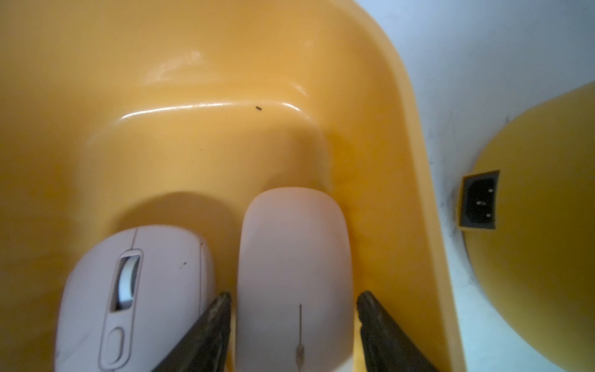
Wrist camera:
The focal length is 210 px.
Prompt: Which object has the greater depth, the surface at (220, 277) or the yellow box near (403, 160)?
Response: surface at (220, 277)

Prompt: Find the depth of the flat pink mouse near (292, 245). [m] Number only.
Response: 0.099

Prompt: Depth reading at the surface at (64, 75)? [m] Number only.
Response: 0.085

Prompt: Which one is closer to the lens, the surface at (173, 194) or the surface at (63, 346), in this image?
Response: surface at (63, 346)

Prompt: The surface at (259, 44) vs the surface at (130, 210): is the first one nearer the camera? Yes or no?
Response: Yes

